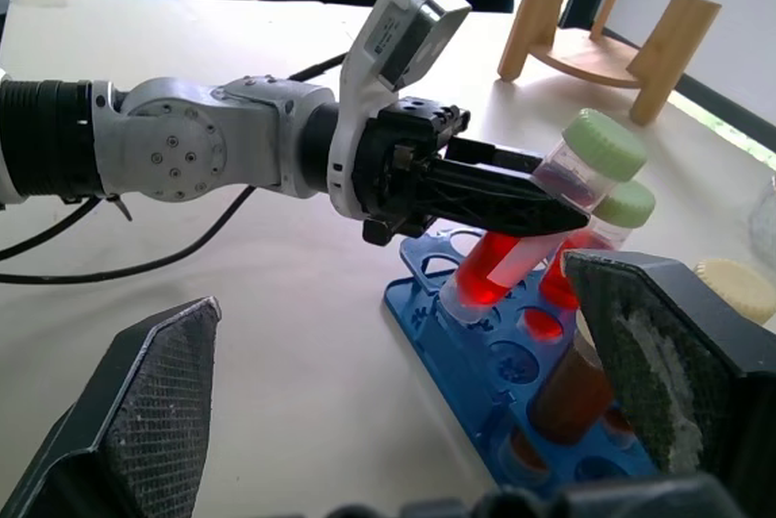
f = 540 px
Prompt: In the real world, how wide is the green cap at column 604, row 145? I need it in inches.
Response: 1.3 in

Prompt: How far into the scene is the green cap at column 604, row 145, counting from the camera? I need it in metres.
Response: 0.210 m

